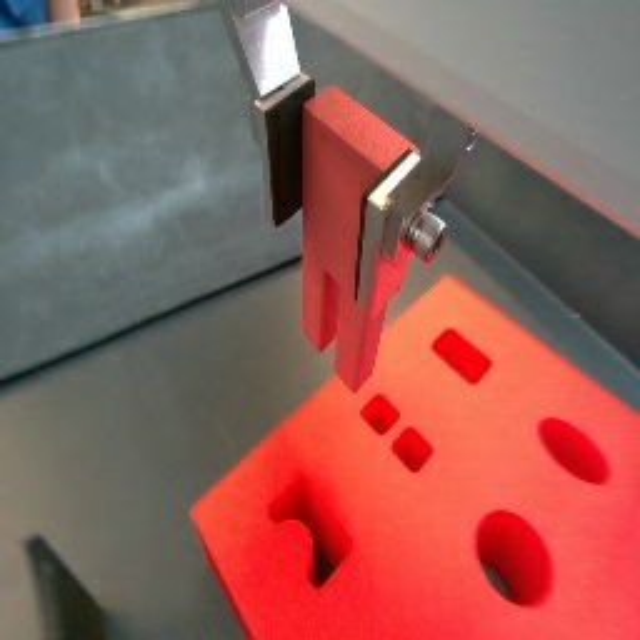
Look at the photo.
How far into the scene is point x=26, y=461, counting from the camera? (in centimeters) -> Estimated at 27.4 centimeters.
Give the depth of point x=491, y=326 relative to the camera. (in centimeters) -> I'd estimate 28.0 centimeters.
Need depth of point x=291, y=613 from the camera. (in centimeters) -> Maybe 17.8 centimeters.
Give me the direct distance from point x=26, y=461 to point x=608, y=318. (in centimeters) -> About 47.0 centimeters, straight-line.
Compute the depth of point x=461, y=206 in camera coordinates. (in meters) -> I'd say 0.452 meters.
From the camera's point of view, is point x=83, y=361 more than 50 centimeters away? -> no
